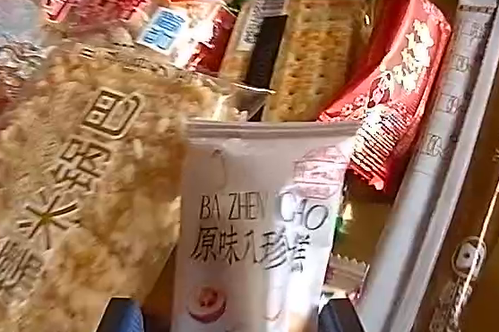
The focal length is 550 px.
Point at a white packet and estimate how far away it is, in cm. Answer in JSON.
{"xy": [250, 258], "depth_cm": 11.6}
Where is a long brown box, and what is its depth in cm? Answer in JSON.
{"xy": [492, 150], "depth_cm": 14.9}
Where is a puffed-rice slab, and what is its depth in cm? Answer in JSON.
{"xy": [61, 222], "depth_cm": 15.0}
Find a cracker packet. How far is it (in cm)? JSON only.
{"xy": [295, 52], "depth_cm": 18.7}
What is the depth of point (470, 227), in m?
0.139
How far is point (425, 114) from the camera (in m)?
0.168
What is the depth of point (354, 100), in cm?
15.7
